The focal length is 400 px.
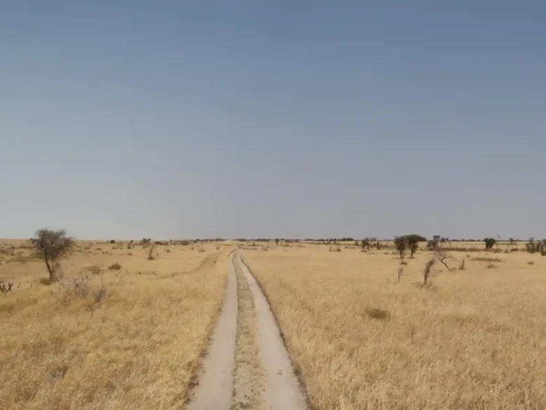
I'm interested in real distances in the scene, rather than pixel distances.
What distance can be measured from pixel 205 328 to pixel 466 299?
17.0 meters

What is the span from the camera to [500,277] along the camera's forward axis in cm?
3818

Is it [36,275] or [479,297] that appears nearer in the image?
[479,297]

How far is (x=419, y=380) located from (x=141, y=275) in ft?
99.3

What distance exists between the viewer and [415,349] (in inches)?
504

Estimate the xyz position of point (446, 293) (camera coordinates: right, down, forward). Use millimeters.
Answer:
(11430, 5869, 26734)

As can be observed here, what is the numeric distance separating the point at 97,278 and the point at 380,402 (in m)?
29.7

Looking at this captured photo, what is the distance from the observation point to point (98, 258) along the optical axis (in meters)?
64.8

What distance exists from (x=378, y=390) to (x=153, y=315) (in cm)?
1057

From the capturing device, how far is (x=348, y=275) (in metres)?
38.8

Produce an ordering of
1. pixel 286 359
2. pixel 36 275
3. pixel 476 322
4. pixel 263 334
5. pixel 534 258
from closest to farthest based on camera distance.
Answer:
pixel 286 359, pixel 263 334, pixel 476 322, pixel 36 275, pixel 534 258

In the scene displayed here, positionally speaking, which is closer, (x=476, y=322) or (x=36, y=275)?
(x=476, y=322)

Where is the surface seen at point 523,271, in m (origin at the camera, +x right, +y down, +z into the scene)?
(27.45, 7.32, 44.41)

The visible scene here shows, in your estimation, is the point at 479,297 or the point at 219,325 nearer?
the point at 219,325

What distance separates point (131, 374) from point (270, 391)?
11.3 ft

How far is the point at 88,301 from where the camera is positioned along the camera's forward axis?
1865 cm

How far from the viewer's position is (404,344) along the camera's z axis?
13.2 meters

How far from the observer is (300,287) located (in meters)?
27.4

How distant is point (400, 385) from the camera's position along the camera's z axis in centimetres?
946

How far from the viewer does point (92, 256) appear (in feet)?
223

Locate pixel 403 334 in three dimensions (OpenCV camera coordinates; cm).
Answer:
(484, 481, 1502)

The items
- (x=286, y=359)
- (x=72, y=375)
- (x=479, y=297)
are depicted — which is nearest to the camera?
(x=72, y=375)

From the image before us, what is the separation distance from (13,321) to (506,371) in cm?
1668
